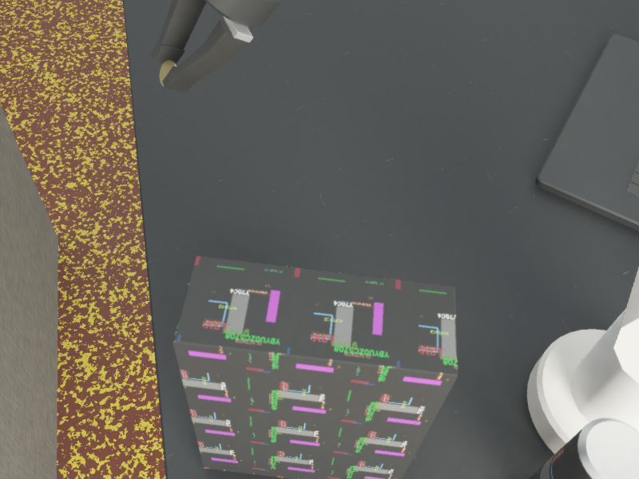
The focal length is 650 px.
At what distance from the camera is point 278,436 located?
468 mm

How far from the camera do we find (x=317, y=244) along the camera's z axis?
0.69 m

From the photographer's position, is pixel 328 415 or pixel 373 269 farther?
pixel 373 269

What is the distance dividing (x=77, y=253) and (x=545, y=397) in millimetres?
1430

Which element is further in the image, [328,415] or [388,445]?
[388,445]

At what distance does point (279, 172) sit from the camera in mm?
754

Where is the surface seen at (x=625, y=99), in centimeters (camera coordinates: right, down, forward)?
(40.3, -18.5, 85.4)

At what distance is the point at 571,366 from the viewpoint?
1.927ft

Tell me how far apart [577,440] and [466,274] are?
25.7cm

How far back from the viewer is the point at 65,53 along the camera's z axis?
2204 millimetres

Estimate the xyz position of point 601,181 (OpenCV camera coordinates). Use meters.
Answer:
(0.331, -0.068, 0.761)

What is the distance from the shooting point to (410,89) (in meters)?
0.86

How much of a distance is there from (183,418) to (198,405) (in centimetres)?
14.7

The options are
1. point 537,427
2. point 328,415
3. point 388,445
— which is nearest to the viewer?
point 328,415

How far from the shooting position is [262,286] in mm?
391

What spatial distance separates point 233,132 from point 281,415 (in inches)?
17.25

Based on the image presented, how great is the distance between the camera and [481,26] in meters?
0.95

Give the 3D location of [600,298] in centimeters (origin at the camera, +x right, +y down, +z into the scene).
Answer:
(29.3, 6.1, 67.6)

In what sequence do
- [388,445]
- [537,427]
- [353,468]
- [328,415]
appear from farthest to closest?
[537,427], [353,468], [388,445], [328,415]

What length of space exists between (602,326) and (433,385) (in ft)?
1.17

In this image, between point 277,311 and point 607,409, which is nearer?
point 277,311

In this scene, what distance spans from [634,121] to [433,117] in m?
0.26

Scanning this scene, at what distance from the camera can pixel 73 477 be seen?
1380mm
